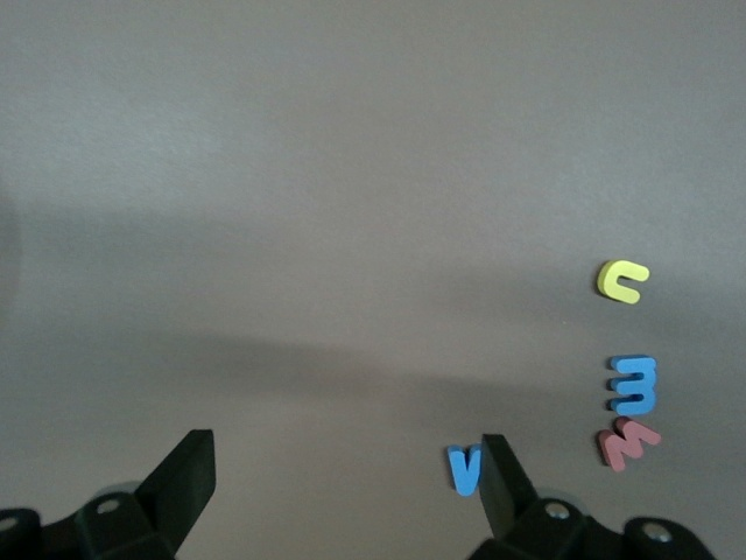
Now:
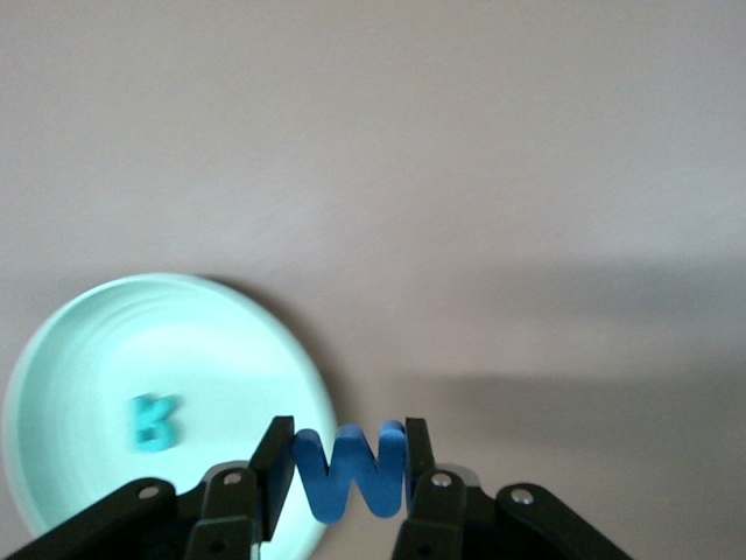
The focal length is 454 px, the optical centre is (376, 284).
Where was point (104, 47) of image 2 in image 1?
out of view
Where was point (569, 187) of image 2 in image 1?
[165, 46]
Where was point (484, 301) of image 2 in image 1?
[84, 146]
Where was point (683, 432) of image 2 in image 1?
[249, 285]
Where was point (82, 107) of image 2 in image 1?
out of view
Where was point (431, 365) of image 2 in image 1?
[34, 202]
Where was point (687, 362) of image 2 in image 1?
[256, 223]
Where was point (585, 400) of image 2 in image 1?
[169, 249]
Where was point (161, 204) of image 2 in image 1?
out of view
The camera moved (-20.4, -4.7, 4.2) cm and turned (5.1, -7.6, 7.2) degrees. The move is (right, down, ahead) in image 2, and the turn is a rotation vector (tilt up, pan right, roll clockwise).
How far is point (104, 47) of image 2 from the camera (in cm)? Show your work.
Same point in image 1: out of view, so can't triangulate
Depth ≈ 27.2 cm
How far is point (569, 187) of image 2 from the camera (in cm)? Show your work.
Same point in image 1: (165, 46)
Lens distortion: small
Without the rotation = (165, 46) rotated by (-5.1, 7.6, -7.2) degrees = (218, 128)
Disparity in x = 218 - 569 = -351 px
Pixels from centre = 218 - 376 = -158 px
Depth = (focal length · move right - pixels from centre · move ahead) / disparity = (454 · (-20.4) - (-158) · 4.2) / (-351) = (-9261.6 - (-663.6)) / (-351) = -8598 / (-351) = 24.5 cm
